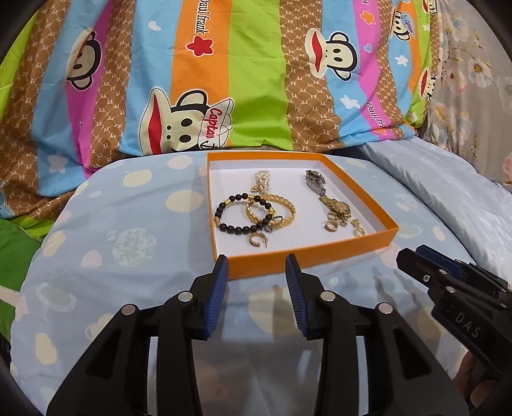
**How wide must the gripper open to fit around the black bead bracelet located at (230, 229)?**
My estimate is 0.069 m.

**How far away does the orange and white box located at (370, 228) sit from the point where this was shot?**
Depth: 0.227 m.

